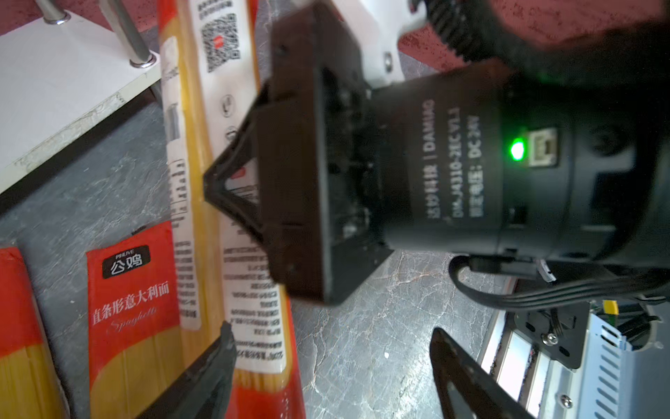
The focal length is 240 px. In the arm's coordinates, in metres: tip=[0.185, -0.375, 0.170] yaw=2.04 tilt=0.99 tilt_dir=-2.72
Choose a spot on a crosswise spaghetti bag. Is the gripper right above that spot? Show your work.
Crosswise spaghetti bag: pixel (136, 360)
Where the gripper would land: (318, 350)
Gap right in the image ≈ -0.154 m
Gap up in the image ≈ -0.005 m
Image right, in the arm's axes = (cos(yaw), sin(yaw)) = (cos(2.04), sin(2.04)) = (-0.452, 0.892)
Image up, in the arm's axes = (-sin(yaw), cos(yaw)) = (-0.892, -0.452)
Move = gap right × image right + gap up × image up = -0.154 × (-0.452, 0.892) + (-0.005) × (-0.892, -0.452) = (0.074, -0.135) m
New position = tip + move = (0.185, -0.375) + (0.074, -0.135) = (0.259, -0.510) m
Length of the move = √(0.074² + (-0.135)²) = 0.154 m
Lined up (within 0.02 m)? 0.154 ≥ 0.02, so no
